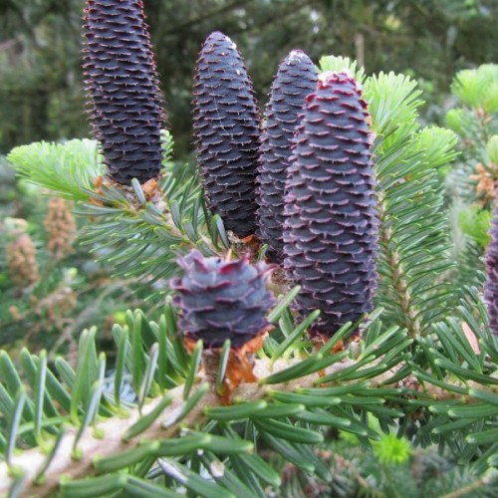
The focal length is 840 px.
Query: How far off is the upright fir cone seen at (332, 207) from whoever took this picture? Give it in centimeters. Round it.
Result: about 23 centimeters
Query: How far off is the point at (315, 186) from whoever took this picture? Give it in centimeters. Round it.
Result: about 23 centimeters
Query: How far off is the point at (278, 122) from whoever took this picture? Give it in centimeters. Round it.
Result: about 27 centimeters
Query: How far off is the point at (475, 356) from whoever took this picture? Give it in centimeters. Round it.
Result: about 24 centimeters
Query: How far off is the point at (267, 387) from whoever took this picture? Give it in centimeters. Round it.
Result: about 23 centimeters
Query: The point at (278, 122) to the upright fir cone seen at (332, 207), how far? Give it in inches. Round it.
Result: about 2 inches
